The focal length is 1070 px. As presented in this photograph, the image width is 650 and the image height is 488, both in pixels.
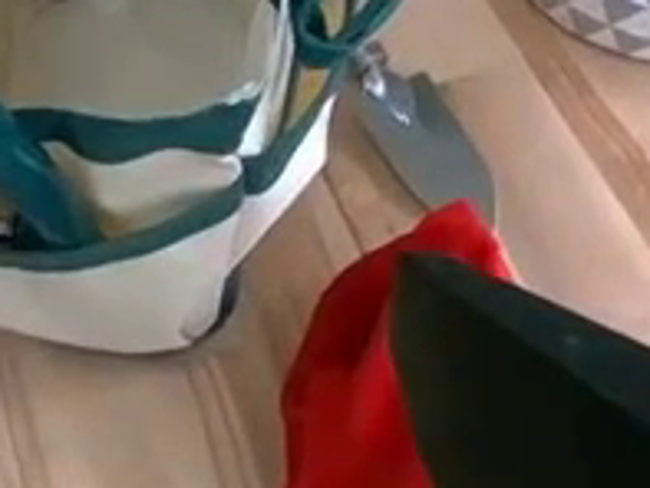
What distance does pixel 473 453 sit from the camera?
9.6 cm

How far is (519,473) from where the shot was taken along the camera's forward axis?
90 millimetres

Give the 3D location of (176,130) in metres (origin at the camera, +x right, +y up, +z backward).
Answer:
(-0.035, 0.026, -0.247)

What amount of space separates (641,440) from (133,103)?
0.348 m

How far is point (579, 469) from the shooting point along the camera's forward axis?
0.083m

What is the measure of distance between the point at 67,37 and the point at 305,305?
14.6 cm

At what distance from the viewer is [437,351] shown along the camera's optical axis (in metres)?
0.101

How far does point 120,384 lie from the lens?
1.173 ft

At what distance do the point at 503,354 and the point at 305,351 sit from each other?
25.0 centimetres

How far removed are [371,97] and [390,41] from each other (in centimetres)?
3.0

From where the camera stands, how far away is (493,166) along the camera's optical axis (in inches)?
15.85

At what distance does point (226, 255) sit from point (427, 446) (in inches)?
8.20

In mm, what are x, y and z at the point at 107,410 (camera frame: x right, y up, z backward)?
(-72, -55, -353)

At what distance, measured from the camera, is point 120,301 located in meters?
0.300

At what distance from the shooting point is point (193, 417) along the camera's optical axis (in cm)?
35.4

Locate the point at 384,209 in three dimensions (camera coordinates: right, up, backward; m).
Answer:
(0.019, 0.013, -0.394)

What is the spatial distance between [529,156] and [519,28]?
0.191 ft

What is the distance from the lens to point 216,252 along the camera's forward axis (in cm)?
30.1
